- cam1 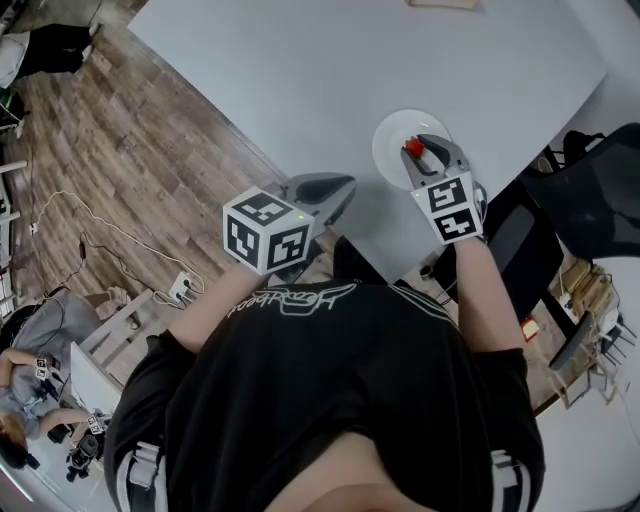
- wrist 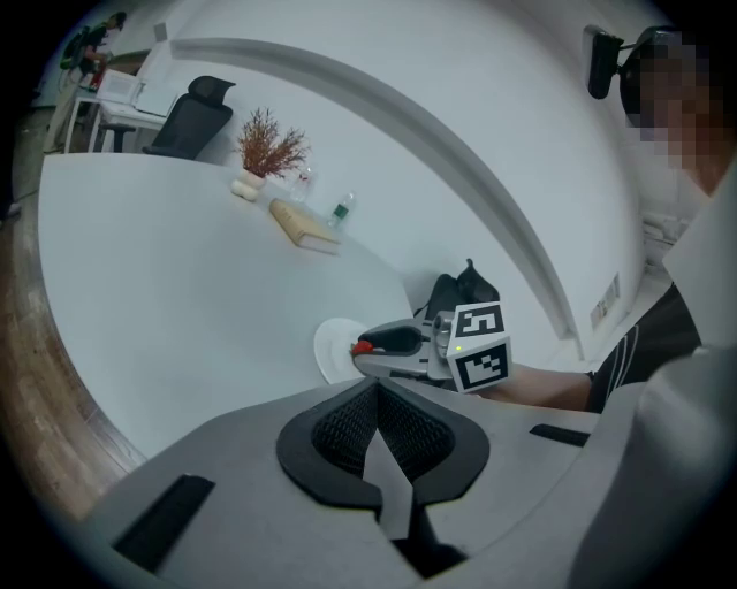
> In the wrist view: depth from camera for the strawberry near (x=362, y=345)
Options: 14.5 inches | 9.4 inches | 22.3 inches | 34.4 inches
9.4 inches
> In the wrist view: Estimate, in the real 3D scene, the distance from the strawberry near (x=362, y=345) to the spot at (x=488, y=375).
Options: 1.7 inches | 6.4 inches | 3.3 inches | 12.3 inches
6.4 inches
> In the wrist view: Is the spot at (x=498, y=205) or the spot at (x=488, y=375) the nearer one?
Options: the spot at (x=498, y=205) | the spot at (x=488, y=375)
the spot at (x=488, y=375)
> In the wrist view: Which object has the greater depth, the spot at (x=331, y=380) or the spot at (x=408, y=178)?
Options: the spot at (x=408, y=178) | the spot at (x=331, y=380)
the spot at (x=408, y=178)
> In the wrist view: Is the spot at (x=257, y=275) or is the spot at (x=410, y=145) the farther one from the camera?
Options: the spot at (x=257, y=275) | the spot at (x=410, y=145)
the spot at (x=410, y=145)
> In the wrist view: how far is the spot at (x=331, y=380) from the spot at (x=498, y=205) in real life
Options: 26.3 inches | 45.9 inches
45.9 inches
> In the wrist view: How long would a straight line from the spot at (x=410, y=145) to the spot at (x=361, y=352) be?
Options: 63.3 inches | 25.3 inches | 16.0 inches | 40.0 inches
40.0 inches
